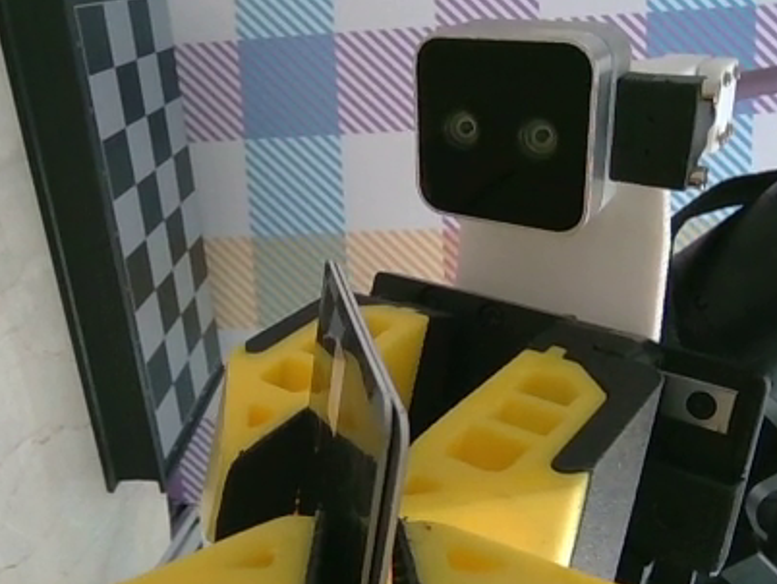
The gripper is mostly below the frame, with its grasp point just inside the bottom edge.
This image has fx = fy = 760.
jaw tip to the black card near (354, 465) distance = 0.019 m.
